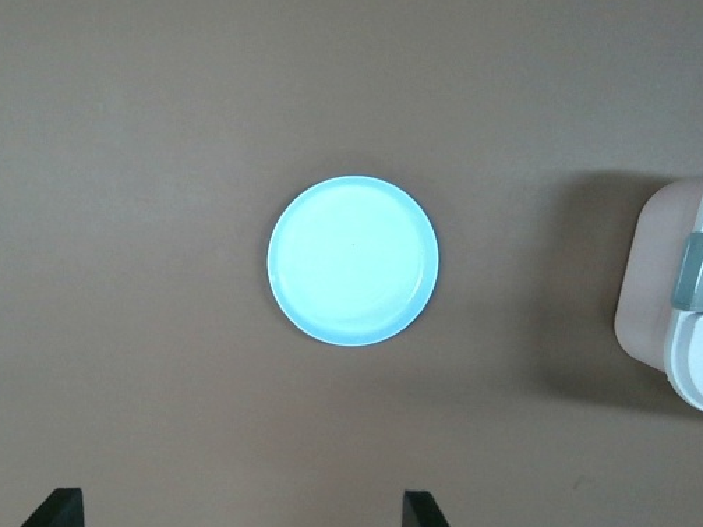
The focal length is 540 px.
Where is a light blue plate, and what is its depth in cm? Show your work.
Position in the image: (353, 251)
Edges: (268, 260), (438, 260)
Size in the image = 438 - 268 = 170 px
True size ≈ 18.6 cm
Depth = focal length * true size / size in the image = 540 * 18.6 / 170 = 59.1 cm
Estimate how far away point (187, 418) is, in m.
0.65
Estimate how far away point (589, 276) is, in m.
0.60
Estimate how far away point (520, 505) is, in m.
0.64
